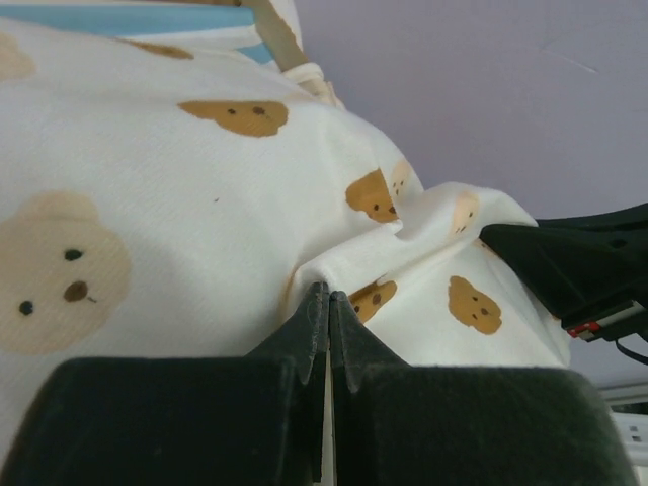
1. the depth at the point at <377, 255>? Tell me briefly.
I'd estimate 6.6 inches.
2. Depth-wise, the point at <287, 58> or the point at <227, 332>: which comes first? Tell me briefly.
That would be the point at <227, 332>.
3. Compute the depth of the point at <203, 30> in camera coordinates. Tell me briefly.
Somewhere near 13.6 inches.
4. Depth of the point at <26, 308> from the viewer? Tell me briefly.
It's 4.7 inches away.
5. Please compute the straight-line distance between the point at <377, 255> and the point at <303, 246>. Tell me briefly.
Somewhere around 1.2 inches.
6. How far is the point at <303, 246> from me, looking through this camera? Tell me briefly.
That's 6.4 inches.
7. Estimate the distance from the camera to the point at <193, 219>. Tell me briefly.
5.4 inches, roughly.
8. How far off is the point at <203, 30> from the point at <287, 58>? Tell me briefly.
About 3.6 inches, straight-line.
